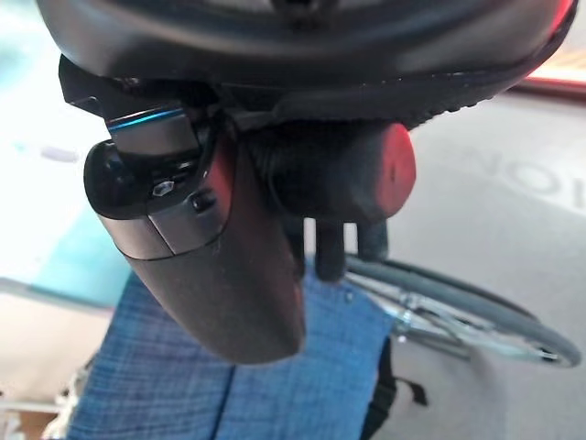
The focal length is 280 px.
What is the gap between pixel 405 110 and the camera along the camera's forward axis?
0.055m

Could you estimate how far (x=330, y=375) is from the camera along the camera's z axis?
29.4 centimetres

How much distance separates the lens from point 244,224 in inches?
2.78

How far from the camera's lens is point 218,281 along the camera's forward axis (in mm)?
74

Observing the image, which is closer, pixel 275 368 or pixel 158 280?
pixel 158 280

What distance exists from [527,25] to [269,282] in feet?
0.254

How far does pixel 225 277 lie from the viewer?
0.073 meters

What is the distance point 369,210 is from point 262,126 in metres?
0.036

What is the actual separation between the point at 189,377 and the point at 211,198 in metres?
0.171

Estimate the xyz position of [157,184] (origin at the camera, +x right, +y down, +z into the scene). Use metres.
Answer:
(-0.031, -0.010, 0.063)

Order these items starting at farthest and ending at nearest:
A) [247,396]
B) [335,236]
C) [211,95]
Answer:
1. [247,396]
2. [335,236]
3. [211,95]

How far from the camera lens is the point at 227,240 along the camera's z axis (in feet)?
0.222

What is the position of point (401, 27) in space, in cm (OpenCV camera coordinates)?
(1.7, -3.1, 4.3)

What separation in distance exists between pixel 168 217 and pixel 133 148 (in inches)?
0.69

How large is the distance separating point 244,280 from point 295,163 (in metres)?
0.035

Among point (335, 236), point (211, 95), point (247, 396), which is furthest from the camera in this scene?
point (247, 396)

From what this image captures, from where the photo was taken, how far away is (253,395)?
0.719 ft

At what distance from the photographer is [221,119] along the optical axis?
2.59 inches

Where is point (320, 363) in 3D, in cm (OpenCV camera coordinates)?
(2.9, 14.0, 28.4)

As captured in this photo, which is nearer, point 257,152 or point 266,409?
point 257,152

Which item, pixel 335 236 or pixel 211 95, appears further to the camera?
pixel 335 236

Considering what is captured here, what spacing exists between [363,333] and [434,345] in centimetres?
44.5

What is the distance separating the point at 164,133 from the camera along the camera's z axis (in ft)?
0.197
